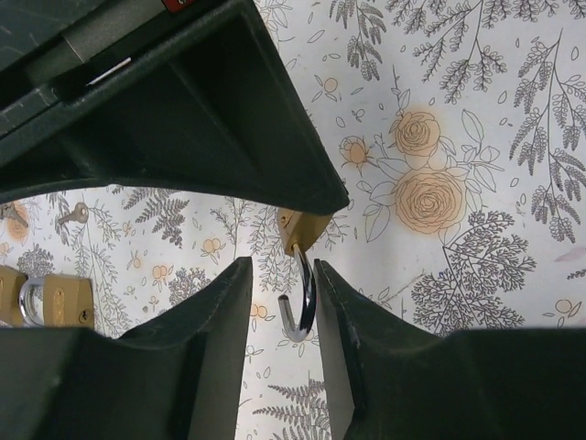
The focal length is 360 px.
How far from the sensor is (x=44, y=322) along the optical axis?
1.140 feet

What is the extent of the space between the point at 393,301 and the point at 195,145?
16.9 cm

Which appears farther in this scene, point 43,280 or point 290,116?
point 43,280

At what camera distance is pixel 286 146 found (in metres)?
0.117

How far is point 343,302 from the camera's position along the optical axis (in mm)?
95

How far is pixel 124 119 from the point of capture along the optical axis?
0.336 feet

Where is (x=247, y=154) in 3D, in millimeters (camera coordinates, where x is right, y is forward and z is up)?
(-12, 116, 22)

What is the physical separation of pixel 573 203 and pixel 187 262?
259 mm

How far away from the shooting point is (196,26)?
8.3 cm

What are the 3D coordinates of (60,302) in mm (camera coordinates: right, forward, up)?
(-212, 335, -75)

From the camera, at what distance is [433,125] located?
213 mm

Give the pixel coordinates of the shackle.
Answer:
(305, 298)

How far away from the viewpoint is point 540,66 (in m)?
0.190

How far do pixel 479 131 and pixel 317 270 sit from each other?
143mm

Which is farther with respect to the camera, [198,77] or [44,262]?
[44,262]

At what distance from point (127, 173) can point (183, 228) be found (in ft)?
0.622

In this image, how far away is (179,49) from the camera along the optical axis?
0.279ft

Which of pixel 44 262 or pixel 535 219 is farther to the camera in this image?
pixel 44 262
